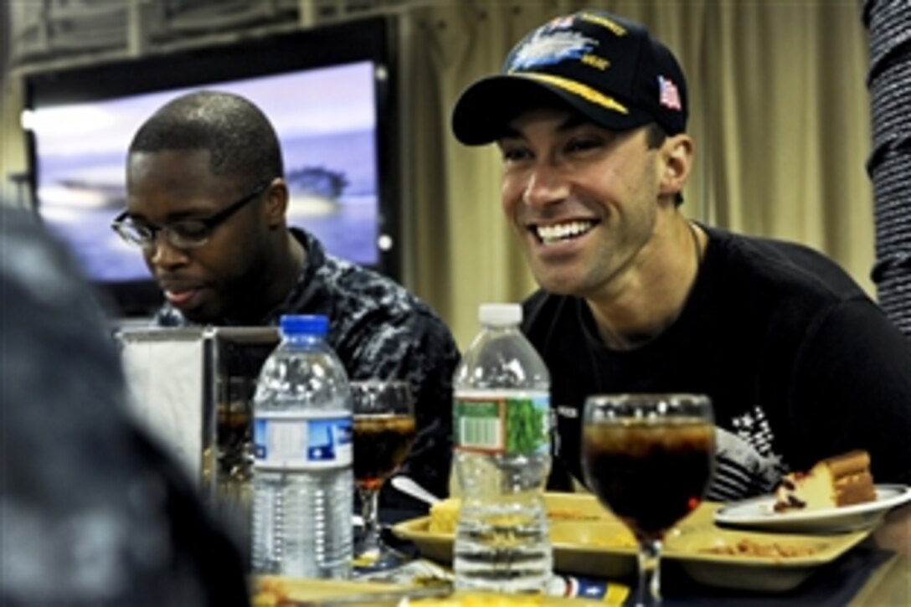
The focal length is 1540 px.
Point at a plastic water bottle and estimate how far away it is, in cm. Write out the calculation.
Pixel: (502, 460)
Edge pixels: (502, 306), (502, 590)
Size in pixels = 590 − 306 = 284 px
True size ≈ 20.6 cm
Distance from the camera = focal length × true size ÷ size in pixels = 1540 × 20.6 ÷ 284 = 111.7 cm
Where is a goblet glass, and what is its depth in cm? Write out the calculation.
Pixel: (648, 466)
Edge pixels: (648, 393), (651, 604)
Size in pixels = √((651 − 648)² + (604 − 393)²) = 211 px
True size ≈ 13.7 cm
Distance from the camera = focal length × true size ÷ size in pixels = 1540 × 13.7 ÷ 211 = 100.0 cm
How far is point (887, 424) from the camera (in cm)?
135.5
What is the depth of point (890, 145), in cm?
153.9
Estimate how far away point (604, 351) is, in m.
1.564
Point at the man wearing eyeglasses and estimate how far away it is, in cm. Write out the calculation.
Pixel: (273, 260)
Edge pixels: (136, 132), (448, 422)
Size in pixels = √((448 − 136)² + (422 − 132)²) = 426 px
True size ≈ 48.8 cm
Distance from the camera = focal length × true size ÷ size in pixels = 1540 × 48.8 ÷ 426 = 176.4 cm
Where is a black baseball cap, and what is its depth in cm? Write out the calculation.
Pixel: (579, 79)
Edge pixels: (459, 98), (680, 67)
Size in pixels = √((680 − 459)² + (98 − 67)²) = 223 px
True size ≈ 21.5 cm
Distance from the camera = focal length × true size ÷ size in pixels = 1540 × 21.5 ÷ 223 = 148.5 cm
